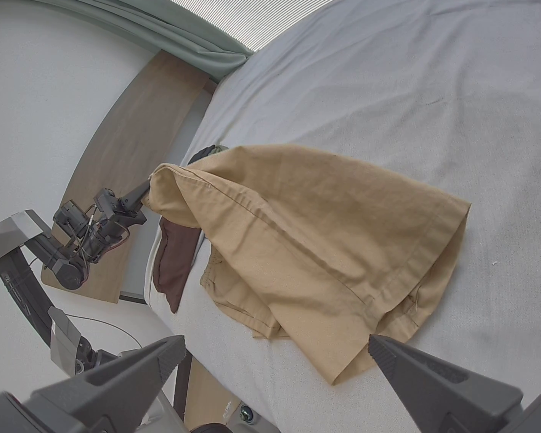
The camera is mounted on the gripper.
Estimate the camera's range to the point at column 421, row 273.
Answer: 0.135 metres.
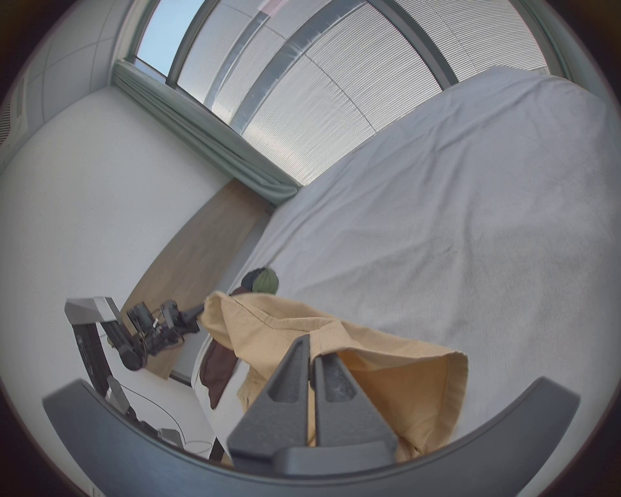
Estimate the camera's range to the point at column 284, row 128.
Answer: 1.039 metres.
